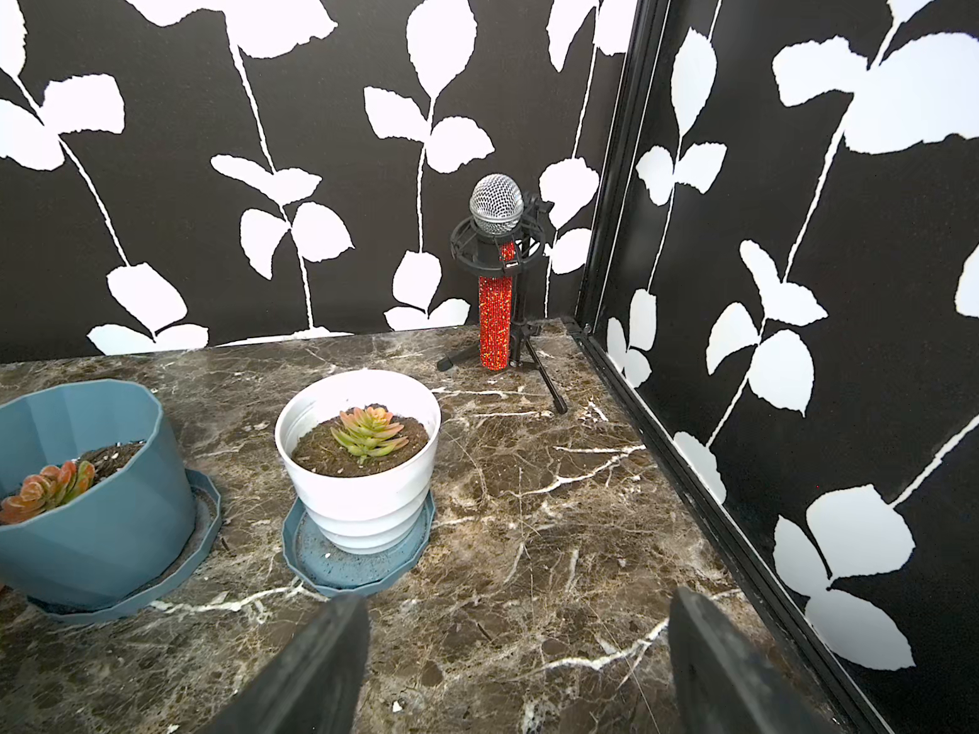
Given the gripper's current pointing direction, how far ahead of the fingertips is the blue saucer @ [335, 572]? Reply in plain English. The approach depth from the fingertips to the blue saucer @ [335, 572] is about 196 millimetres.
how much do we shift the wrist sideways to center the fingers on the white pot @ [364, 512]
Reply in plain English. The off-center distance of the white pot from the gripper centerline is 117 millimetres left.
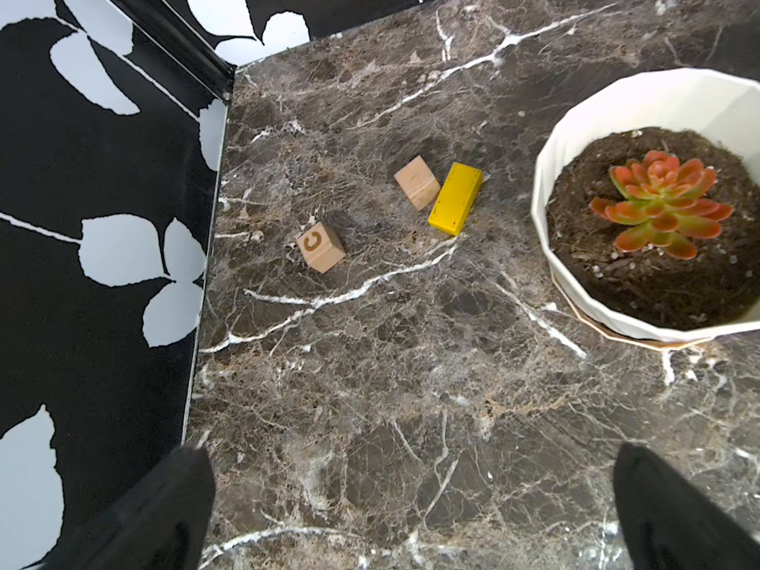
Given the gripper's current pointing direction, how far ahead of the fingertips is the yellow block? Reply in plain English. The approach depth from the fingertips to the yellow block is about 286 millimetres.
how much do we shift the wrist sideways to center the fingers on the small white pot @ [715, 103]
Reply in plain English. The off-center distance of the small white pot from the gripper centerline is 170 millimetres right.
